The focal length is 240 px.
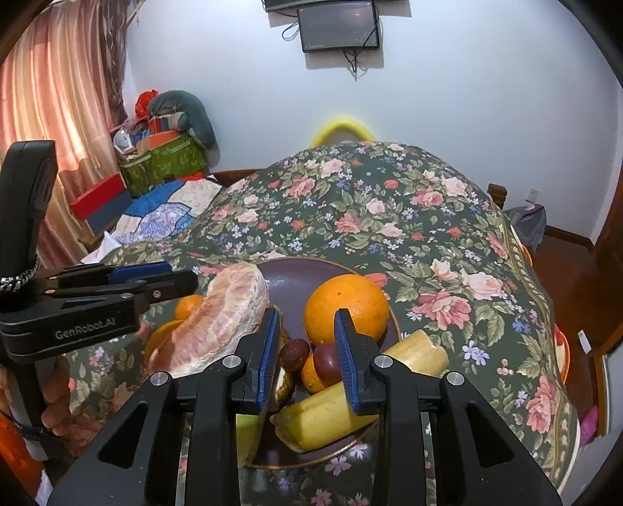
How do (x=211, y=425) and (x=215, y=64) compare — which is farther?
(x=215, y=64)

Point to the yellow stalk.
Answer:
(331, 409)

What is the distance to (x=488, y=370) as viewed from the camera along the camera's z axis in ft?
0.46

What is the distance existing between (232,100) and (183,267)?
139.9cm

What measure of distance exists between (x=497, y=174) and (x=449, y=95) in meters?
0.54

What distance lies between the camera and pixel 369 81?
37.87 inches

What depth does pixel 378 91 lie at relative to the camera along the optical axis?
3.230 ft

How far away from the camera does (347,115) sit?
1130mm

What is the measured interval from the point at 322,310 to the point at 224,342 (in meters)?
0.07

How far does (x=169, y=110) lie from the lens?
1179 millimetres

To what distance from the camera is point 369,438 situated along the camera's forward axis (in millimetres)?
123

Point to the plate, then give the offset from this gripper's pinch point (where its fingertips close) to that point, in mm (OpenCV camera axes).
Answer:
(296, 273), offset (-9, -22, 102)

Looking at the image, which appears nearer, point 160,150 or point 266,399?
point 266,399

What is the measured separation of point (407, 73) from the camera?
33.93 inches

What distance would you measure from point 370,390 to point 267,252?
301 mm

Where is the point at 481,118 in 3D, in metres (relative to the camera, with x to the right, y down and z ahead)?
(0.939, -0.741, 0.851)

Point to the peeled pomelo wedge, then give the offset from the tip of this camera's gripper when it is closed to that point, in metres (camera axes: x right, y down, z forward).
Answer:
(222, 319), offset (-0.047, -0.002, -0.003)

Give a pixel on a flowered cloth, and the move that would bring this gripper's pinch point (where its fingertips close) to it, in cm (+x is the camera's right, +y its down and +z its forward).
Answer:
(428,241), offset (16.9, -5.9, 17.0)

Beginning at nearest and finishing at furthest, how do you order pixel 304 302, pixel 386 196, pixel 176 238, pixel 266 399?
pixel 266 399 < pixel 304 302 < pixel 386 196 < pixel 176 238

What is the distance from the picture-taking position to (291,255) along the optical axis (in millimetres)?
340

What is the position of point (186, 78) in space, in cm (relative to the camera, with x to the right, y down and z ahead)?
(-80.5, -123.1, 115.5)
